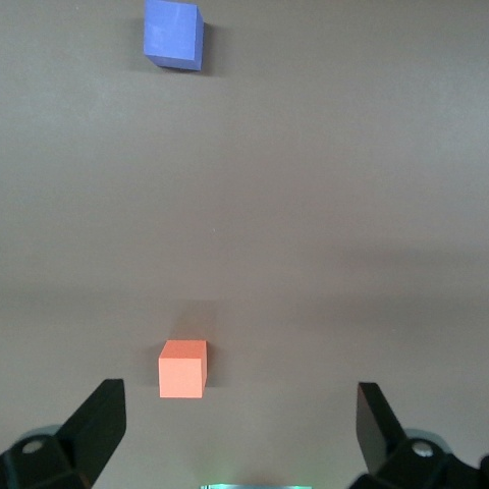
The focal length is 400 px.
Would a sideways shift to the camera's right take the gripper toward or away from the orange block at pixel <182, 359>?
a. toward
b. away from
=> b.
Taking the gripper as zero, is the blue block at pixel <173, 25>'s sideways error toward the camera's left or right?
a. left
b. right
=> a.
